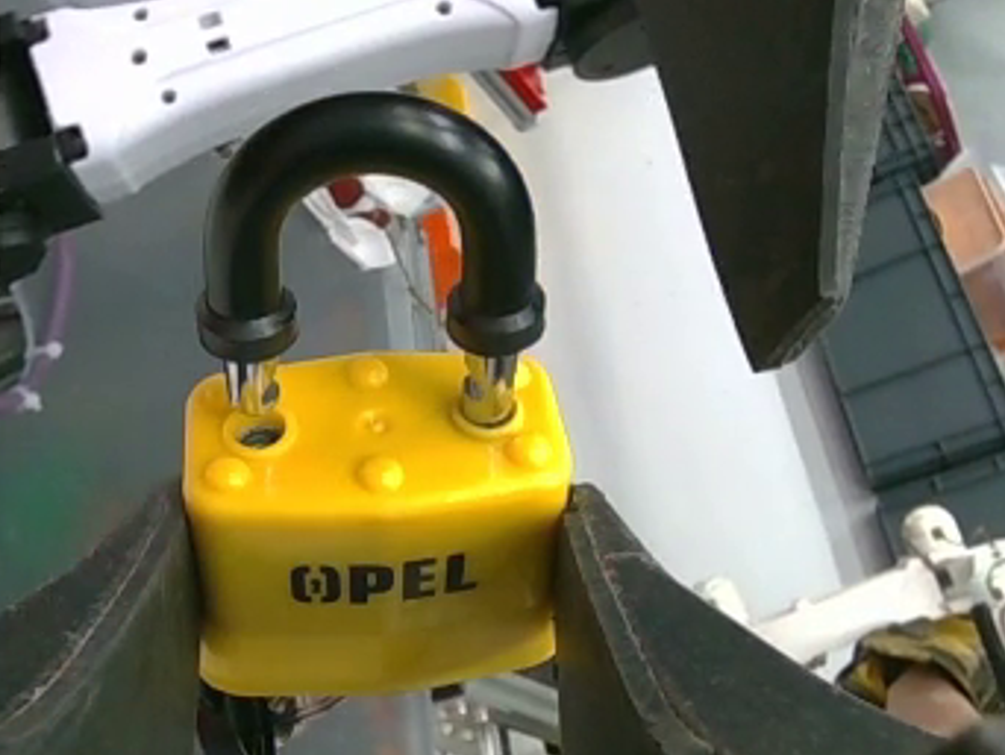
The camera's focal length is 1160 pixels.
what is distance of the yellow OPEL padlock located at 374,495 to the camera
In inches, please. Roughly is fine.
5 inches.
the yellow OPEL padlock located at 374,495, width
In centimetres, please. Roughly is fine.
4 centimetres.
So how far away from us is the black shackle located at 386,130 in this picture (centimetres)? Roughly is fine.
11 centimetres.
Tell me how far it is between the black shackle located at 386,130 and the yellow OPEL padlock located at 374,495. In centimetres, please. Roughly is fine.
4 centimetres.
